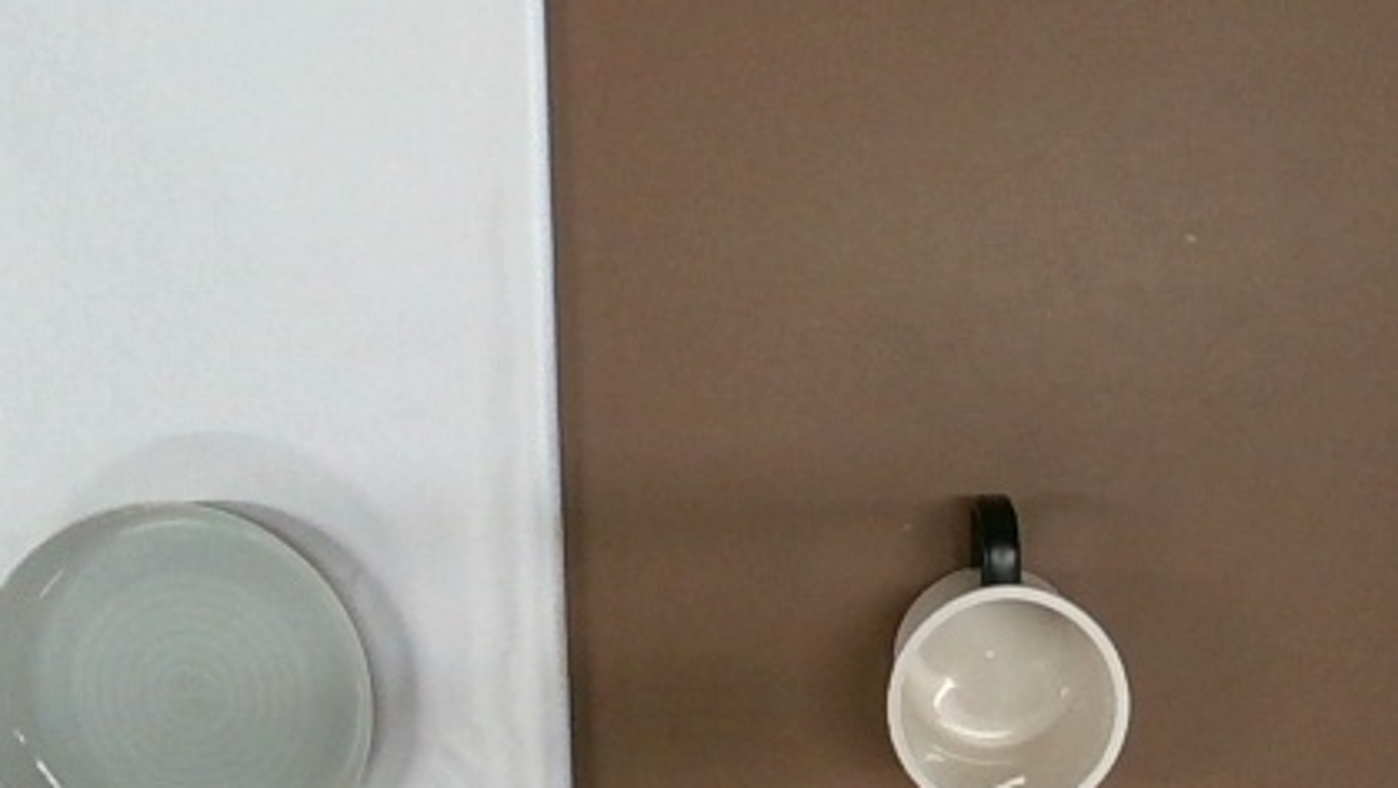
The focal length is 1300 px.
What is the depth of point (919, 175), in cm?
56.5
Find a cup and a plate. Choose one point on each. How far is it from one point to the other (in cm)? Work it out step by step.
Cup: at (1009, 702), depth ≈ 57.0 cm
Plate: at (171, 696), depth ≈ 59.2 cm
Gap across the image ≈ 38.3 cm
Depth gap = 59.2 - 57.0 = 2.2 cm
Distance = √(gap across the image² + depth gap²) = √(38.3² + 2.2²) = 38.4 cm
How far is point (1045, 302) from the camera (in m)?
0.569
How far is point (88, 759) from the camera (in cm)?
59.5
